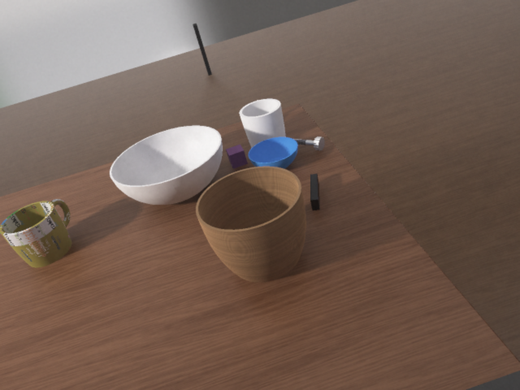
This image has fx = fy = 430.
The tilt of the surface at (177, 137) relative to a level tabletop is 74°.
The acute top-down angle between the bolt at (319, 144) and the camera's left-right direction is 33°.
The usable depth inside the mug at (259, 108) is 6.6 centimeters.
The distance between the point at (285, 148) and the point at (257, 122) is 6.9 centimeters.
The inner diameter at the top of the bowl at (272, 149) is 8.4 centimeters.
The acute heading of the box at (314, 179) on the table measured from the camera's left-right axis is 85°.
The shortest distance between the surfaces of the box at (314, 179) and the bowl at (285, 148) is 5.5 centimeters.
